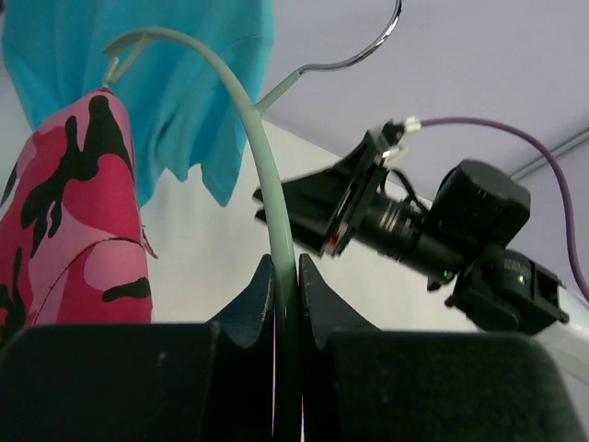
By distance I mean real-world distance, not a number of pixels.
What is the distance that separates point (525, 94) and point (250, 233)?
68.8 cm

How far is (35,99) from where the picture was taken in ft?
1.655

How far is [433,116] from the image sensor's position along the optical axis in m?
0.849

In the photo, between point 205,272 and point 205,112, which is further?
point 205,272

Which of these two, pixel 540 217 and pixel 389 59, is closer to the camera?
pixel 389 59

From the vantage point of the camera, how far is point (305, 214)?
32.9 centimetres

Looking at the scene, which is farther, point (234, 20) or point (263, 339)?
point (234, 20)

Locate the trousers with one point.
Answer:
[83,230]

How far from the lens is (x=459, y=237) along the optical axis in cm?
31.9

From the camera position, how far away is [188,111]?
0.415 metres

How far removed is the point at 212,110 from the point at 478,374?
0.411m

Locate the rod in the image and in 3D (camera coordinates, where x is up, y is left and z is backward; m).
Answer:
(267, 166), at (0.023, 0.012, -0.149)

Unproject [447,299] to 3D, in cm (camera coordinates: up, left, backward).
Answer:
(-7.2, -14.3, -33.8)

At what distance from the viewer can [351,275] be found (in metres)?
0.733

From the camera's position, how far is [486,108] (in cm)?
83.2

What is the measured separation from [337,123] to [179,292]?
550 millimetres

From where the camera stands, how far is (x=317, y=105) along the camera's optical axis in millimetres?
816

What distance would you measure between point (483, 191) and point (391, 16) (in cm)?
51.3

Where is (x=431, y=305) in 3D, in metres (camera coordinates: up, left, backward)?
(-0.191, -0.316, -0.837)
